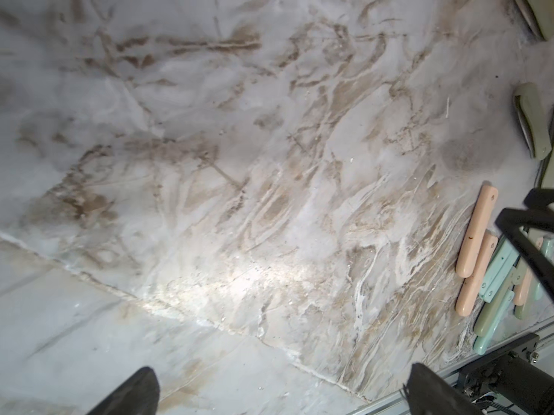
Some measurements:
The side-to-side move that centers the gripper on the bright glare at 223,285 is 43 millimeters to the left.
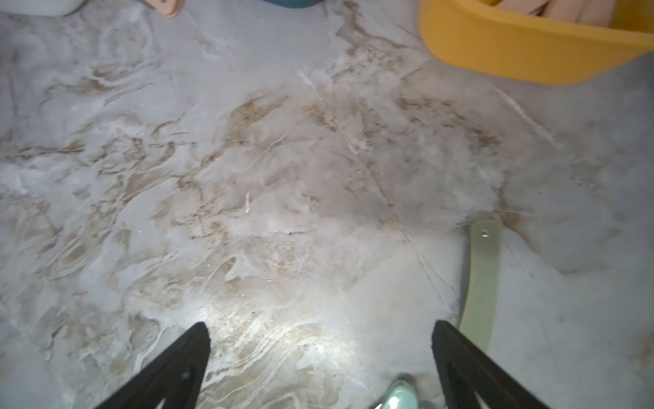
The side-to-side move that centers the gripper on the sage knife at 482,276 is 119 millimeters to the right.
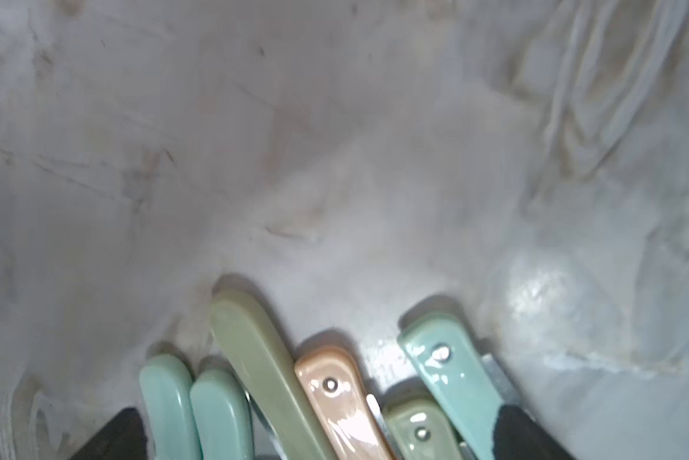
The side-to-side move that centers the gripper on the mint knives at 223,450 is 41 millimeters to the left.
